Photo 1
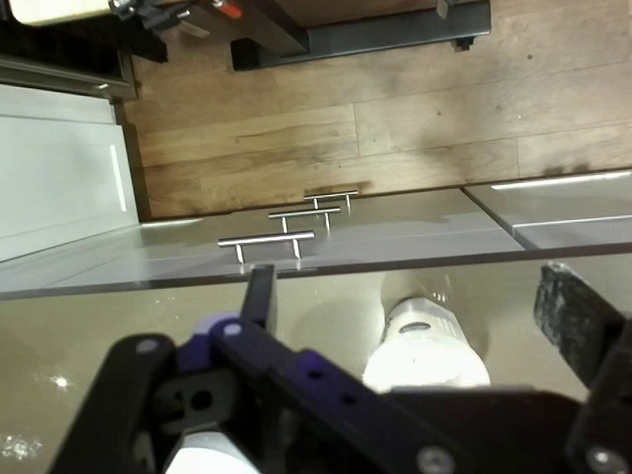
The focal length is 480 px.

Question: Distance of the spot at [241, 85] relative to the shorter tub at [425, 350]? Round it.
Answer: roughly 124 cm

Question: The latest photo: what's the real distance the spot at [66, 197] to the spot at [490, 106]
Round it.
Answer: roughly 110 cm

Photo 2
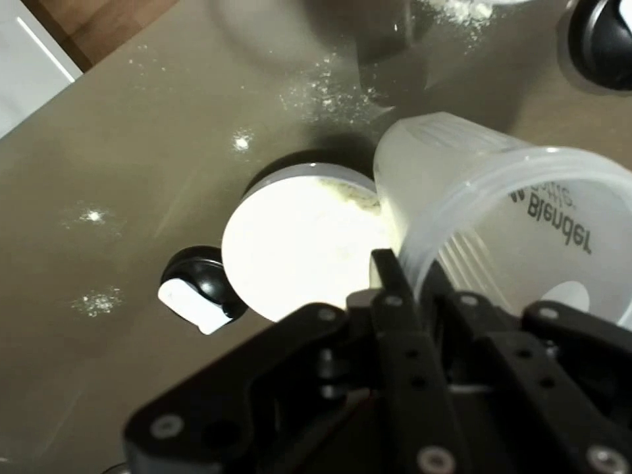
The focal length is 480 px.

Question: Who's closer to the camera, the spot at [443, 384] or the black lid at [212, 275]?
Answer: the spot at [443, 384]

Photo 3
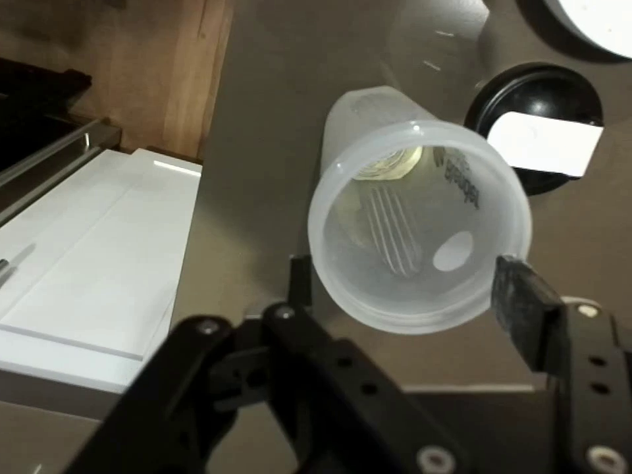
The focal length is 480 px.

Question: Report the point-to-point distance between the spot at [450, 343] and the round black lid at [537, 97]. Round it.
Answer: roughly 24 cm

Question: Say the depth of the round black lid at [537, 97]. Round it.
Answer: roughly 32 cm

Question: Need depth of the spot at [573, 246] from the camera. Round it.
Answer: roughly 41 cm

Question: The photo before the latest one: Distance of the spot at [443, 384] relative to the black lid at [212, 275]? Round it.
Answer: roughly 41 cm

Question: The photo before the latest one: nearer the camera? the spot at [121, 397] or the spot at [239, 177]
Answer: the spot at [239, 177]

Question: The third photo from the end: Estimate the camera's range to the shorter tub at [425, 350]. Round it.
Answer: roughly 33 cm

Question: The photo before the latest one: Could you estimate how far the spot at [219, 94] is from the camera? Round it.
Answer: roughly 41 cm

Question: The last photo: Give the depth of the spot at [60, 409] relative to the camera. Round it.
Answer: roughly 50 cm

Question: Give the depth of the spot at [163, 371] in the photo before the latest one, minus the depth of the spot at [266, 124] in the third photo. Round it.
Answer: 24 cm

